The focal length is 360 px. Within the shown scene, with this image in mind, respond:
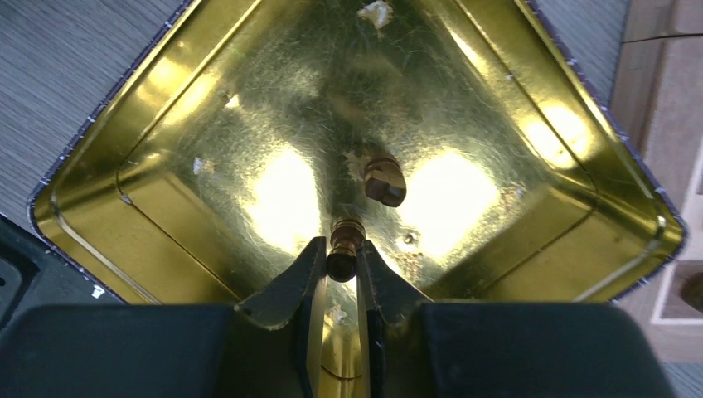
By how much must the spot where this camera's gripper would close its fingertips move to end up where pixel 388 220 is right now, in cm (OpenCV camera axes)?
(2.3, -1.0, 2.5)

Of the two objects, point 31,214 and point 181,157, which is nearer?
point 31,214

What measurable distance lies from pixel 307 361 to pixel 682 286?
17.3cm

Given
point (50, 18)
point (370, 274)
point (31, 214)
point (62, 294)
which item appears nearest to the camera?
point (370, 274)

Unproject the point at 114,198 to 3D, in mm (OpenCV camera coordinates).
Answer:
(-107, -2, 163)

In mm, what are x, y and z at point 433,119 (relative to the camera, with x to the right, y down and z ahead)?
(38, -37, 157)

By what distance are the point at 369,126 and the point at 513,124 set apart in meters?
0.06

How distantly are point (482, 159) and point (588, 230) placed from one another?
0.06m

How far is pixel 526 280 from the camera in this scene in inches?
6.53

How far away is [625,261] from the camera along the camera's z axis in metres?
0.13

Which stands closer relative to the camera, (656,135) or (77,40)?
(656,135)

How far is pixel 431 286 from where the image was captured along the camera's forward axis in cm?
18.4

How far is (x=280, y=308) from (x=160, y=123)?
5.02 inches

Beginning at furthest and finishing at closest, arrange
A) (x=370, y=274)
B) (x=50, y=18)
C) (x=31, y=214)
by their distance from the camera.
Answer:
(x=50, y=18) → (x=31, y=214) → (x=370, y=274)

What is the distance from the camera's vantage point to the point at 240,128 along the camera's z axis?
0.16 metres

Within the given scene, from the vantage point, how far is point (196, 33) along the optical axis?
0.416 ft

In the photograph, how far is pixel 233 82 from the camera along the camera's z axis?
157mm

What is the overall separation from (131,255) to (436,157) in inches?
5.49

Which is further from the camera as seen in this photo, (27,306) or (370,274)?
(27,306)

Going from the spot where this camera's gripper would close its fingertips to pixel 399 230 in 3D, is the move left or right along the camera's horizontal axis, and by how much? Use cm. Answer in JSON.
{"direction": "right", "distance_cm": 2.9}

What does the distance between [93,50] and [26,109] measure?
0.159 feet

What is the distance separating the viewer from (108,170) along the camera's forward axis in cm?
15.7

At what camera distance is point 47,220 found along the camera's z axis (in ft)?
0.42

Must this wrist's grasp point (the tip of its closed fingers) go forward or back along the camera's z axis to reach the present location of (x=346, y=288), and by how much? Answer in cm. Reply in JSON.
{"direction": "forward", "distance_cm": 3.8}

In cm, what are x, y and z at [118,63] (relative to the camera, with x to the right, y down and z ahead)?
(-10.5, -6.4, 16.3)

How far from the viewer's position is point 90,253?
13.8 cm

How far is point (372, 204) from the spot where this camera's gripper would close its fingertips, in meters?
0.03
